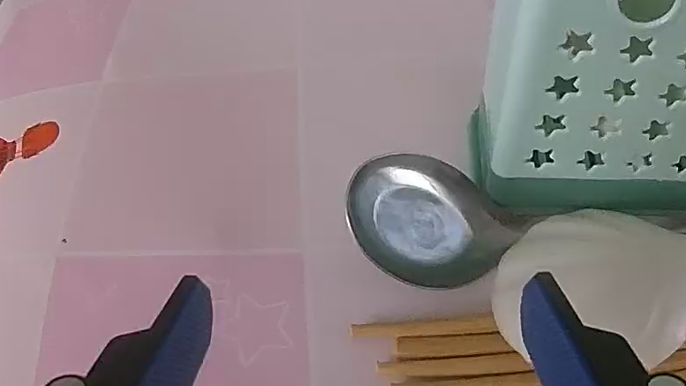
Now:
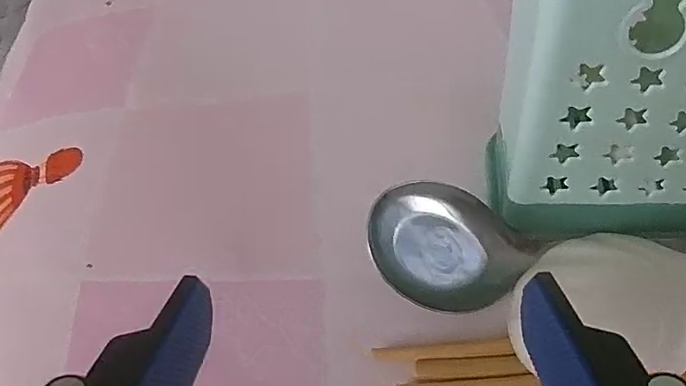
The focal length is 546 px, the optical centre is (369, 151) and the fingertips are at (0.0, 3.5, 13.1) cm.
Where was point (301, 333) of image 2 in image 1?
[280, 309]
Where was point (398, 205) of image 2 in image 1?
[378, 176]
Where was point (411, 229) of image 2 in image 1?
[392, 203]
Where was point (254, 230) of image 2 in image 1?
[234, 205]
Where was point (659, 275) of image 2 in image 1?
[646, 253]
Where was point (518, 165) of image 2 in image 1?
[502, 137]
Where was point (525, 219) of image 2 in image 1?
[510, 193]
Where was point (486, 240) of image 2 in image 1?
[469, 215]
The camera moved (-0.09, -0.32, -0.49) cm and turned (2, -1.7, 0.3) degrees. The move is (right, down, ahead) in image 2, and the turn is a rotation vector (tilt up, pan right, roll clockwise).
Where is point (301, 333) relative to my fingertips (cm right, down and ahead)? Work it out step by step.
Same point in image 1: (280, 309)
Lens distortion: small
Without the rotation = (280, 309) rotated by (-2, 1.7, -0.3) degrees = (297, 330)
Disparity in x = 297 - 301 = -4 px, too small to triangulate
Estimated depth: about 17.6 cm
Right of the camera: about -2.3 cm
Down from the camera: about 6.2 cm
Offset = (right, down, depth) - fingertips = (-2.3, 6.2, 17.6) - (0.0, 3.5, 13.1) = (-2.3, 2.7, 4.5) cm
Would the fingertips close on that exact spot? no
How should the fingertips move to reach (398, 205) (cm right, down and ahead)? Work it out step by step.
Same point in image 1: (378, 176)
Lens distortion: small
Without the rotation = (378, 176) rotated by (-2, 1.7, -0.3) degrees = (394, 195)
Disparity in y = 195 - 205 = -10 px
Pixels from centre = 195 - 151 = 44 px
Depth = (focal length * move down - pixels from centre * move ahead) / disparity = (546 * (-0.32) - 44 * (-0.49)) / (-10) = (-174.72 - (-21.56)) / (-10) = -153.16 / (-10) = 15.3 cm
Right of the camera = (x - centre x) * depth / focal length = (398 - 369) * 15.3 / 546 = 0.8 cm
Down from the camera = (y - centre y) * depth / focal length = (205 - 151) * 15.3 / 546 = 1.5 cm
Offset = (right, down, depth) - fingertips = (0.8, 1.5, 15.3) - (0.0, 3.5, 13.1) = (0.8, -2.0, 2.2) cm
Would the fingertips close on that exact spot? no
